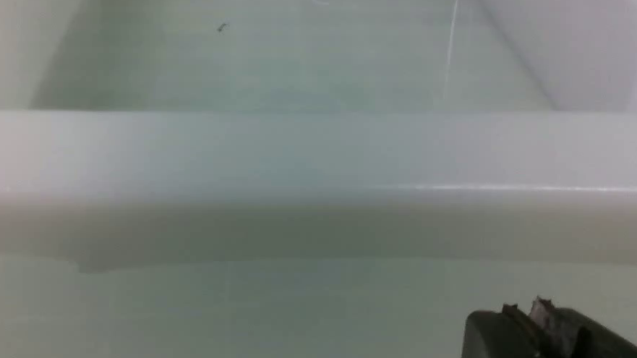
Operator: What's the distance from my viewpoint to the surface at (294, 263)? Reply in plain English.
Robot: Seen from the camera, the surface at (294, 263) lies at a depth of 15 cm.
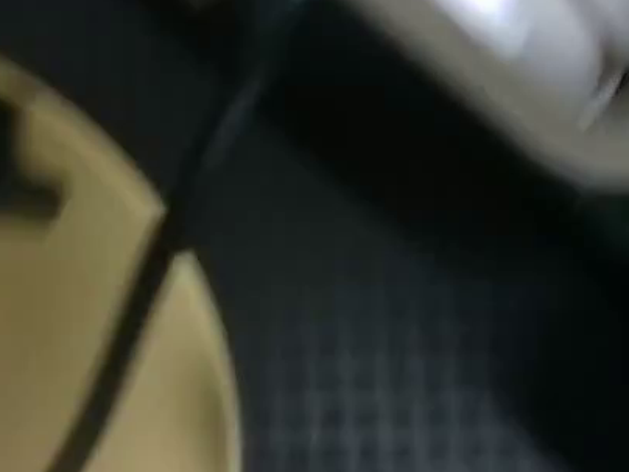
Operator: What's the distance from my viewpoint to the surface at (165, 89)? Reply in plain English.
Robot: Seen from the camera, the surface at (165, 89) lies at a depth of 44 cm.
